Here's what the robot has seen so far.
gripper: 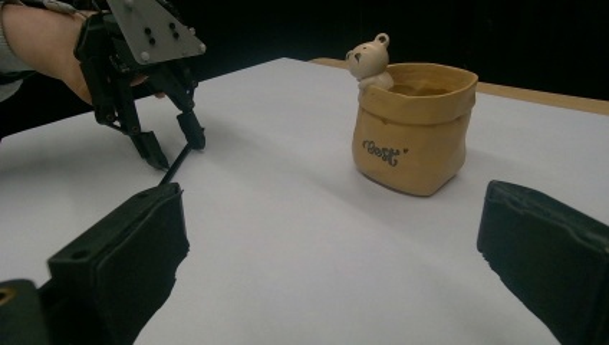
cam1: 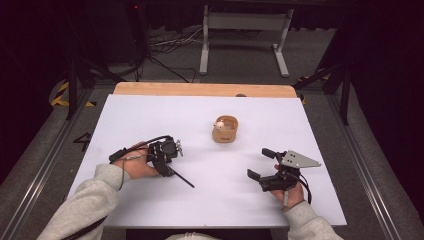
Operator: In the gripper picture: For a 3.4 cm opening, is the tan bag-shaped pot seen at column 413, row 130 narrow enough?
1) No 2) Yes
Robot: 1
